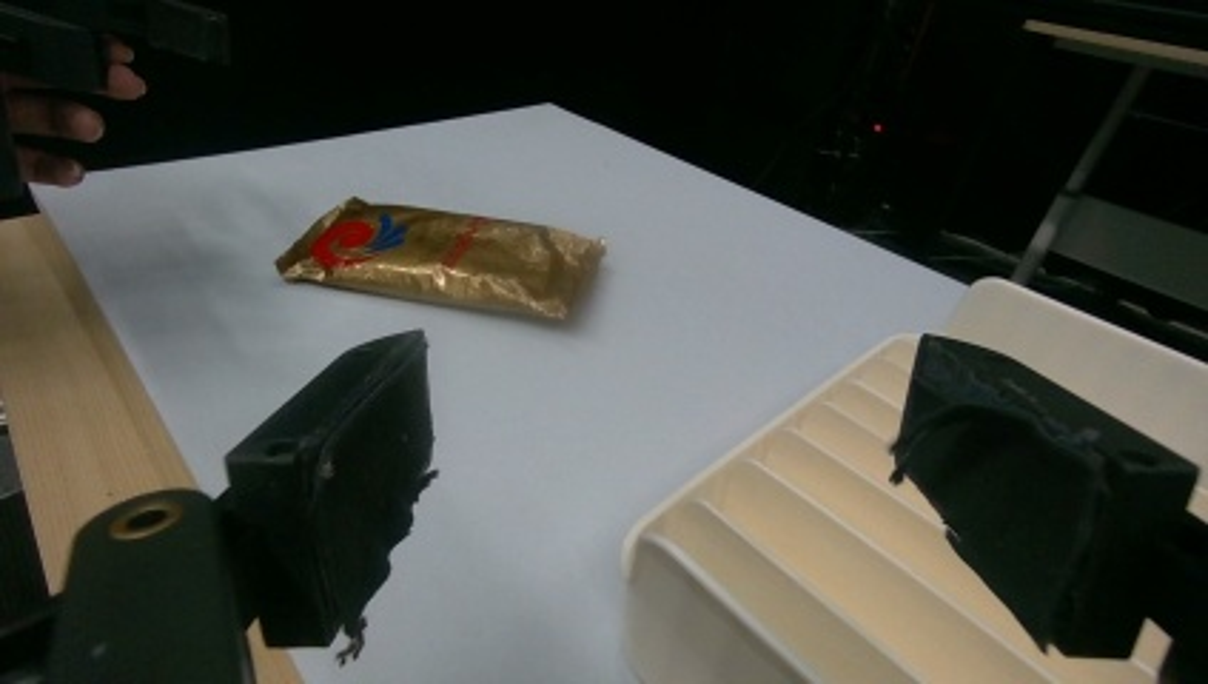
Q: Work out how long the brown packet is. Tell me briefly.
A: Somewhere around 19.2cm.
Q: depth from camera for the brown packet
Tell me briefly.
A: Somewhere near 39.2cm.
